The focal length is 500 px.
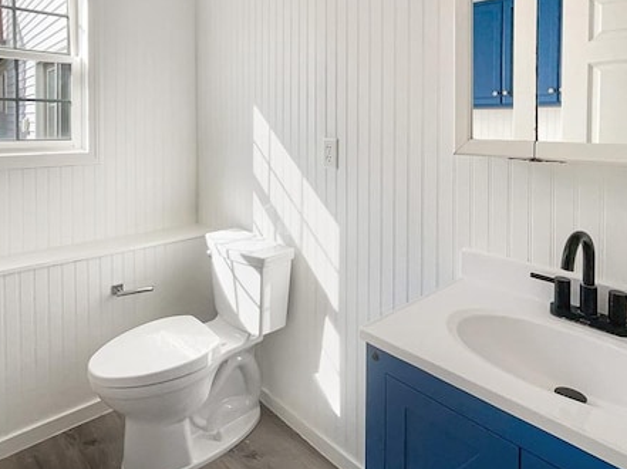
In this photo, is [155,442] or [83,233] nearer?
[155,442]

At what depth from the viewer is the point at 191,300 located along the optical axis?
2544mm

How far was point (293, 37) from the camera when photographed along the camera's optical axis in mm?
2036

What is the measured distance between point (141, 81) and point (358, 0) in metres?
1.25

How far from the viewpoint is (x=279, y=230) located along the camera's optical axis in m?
2.22

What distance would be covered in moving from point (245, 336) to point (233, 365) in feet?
0.49

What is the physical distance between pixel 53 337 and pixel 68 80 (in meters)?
1.21

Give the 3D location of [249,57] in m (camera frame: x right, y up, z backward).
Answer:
(-0.30, 0.84, -2.29)

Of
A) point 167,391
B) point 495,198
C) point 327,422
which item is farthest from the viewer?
point 327,422

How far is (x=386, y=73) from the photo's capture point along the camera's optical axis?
1.69 m

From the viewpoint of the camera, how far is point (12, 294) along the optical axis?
192cm

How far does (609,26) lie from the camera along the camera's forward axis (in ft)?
3.80

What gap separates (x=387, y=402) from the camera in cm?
119

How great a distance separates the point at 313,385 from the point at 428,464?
1069mm

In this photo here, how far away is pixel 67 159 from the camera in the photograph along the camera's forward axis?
86.5 inches

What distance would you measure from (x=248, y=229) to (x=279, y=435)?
94cm

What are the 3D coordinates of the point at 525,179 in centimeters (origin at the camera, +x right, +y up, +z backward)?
(58, 15, -142)

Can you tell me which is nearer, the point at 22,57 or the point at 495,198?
the point at 495,198

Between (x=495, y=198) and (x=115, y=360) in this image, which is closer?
(x=495, y=198)

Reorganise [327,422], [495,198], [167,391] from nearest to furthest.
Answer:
[495,198] < [167,391] < [327,422]

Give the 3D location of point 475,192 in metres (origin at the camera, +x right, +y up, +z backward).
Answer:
(0.48, 0.13, -1.51)

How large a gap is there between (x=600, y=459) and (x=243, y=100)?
6.51 feet

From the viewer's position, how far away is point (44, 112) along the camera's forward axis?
2.23 meters
